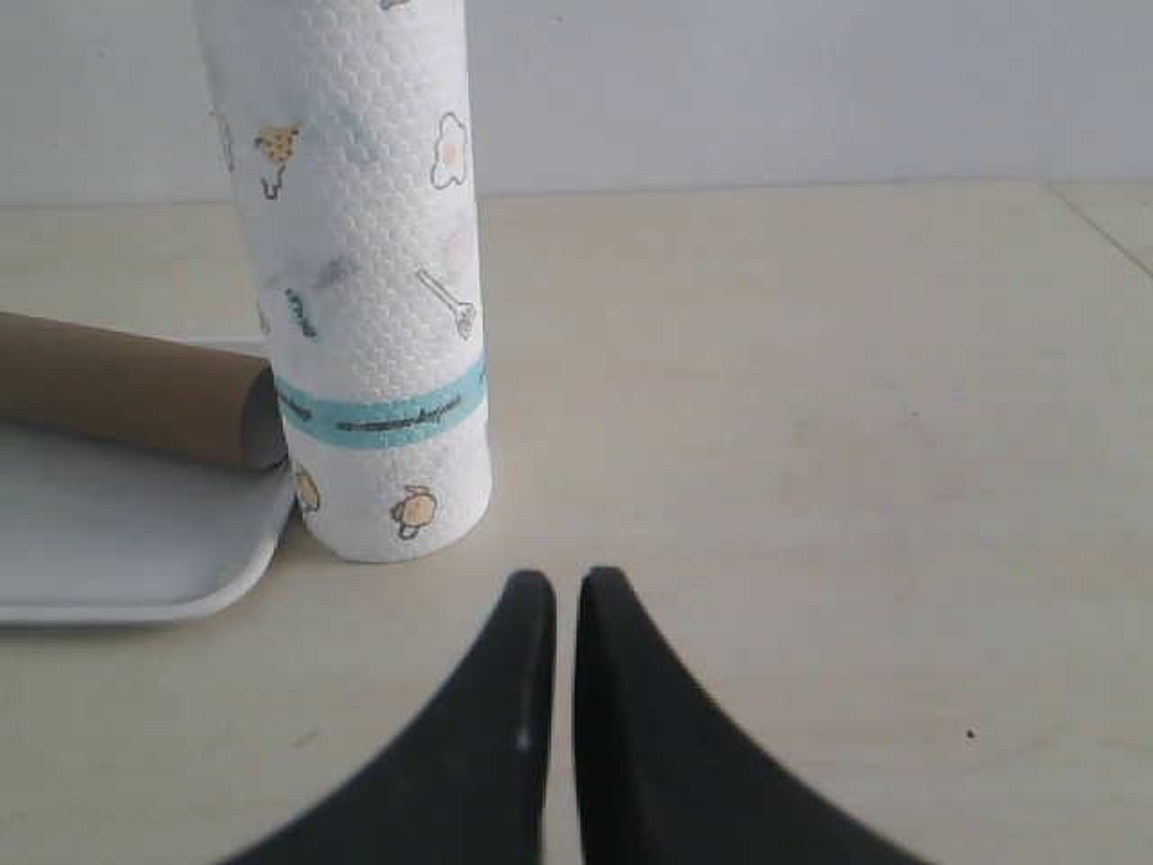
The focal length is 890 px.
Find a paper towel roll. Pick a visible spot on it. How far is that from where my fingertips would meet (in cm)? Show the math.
Where the fingertips would meet: pixel (569, 631), depth ≈ 12.0 cm
Paper towel roll: pixel (337, 94), depth ≈ 26.3 cm
Forward = object depth - fingertip depth = 26.3 - 12.0 = 14.3 cm
Right of the fingertips ≈ -6.9 cm
Down from the fingertips ≈ -12.1 cm
Straight-line distance = sqrt(forward^2 + right^2 + down^2) = sqrt(14.3^2 + (-6.9)^2 + (-12.1)^2) = 20.0 cm
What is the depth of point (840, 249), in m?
0.60
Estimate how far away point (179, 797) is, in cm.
28.7
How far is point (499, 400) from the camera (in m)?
0.47
